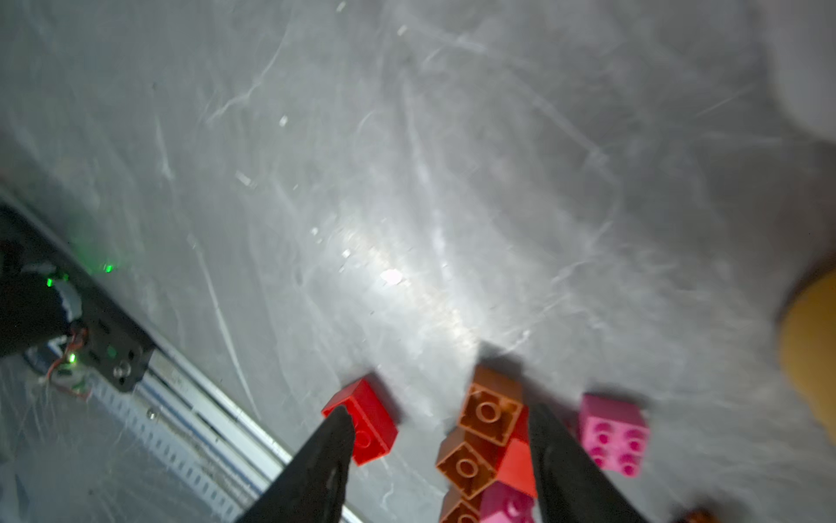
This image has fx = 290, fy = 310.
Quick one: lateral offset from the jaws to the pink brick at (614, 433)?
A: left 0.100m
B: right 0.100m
B: right 0.100m
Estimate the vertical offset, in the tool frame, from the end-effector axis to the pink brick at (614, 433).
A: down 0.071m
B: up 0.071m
A: down 0.071m
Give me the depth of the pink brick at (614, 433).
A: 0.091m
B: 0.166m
B: 0.166m
